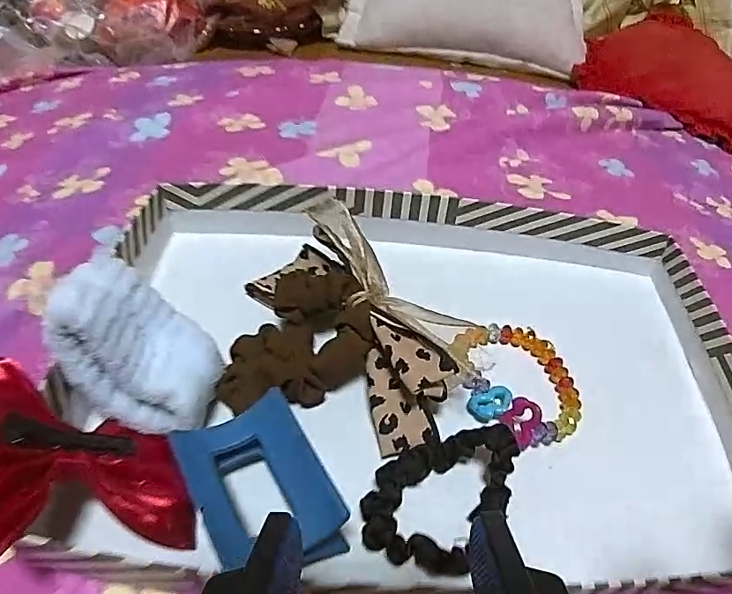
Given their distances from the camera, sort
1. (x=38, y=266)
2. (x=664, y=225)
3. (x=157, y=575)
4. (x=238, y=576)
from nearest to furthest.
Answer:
(x=238, y=576) < (x=157, y=575) < (x=38, y=266) < (x=664, y=225)

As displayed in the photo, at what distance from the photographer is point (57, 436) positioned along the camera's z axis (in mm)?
170

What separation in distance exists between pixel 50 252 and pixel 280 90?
12.33 inches

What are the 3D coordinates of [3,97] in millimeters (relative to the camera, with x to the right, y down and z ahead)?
(-475, -286, 568)

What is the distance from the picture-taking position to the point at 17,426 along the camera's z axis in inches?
6.32

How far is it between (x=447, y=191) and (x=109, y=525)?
317 millimetres

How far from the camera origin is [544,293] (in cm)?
31.1

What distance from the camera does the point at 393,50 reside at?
31.41 inches

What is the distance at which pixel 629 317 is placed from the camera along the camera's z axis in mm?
303

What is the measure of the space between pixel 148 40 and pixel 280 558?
31.51 inches

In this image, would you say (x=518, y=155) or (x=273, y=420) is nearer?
(x=273, y=420)

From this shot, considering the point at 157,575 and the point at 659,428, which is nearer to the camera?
the point at 157,575

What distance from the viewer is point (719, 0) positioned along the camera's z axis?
763 mm

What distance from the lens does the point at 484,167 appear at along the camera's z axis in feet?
1.414

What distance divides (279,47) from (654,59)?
0.569 metres

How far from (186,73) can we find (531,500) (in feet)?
1.984

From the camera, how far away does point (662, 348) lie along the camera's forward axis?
0.286 meters

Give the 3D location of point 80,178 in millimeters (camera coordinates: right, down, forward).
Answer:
(-234, -106, 400)

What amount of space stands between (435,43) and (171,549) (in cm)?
80.8

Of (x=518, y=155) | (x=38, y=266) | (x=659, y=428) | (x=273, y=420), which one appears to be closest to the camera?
(x=273, y=420)

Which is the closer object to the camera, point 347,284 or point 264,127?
point 347,284

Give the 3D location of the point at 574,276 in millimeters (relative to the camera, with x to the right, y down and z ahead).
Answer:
(131, -16, 327)

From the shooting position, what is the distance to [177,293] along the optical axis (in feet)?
0.954
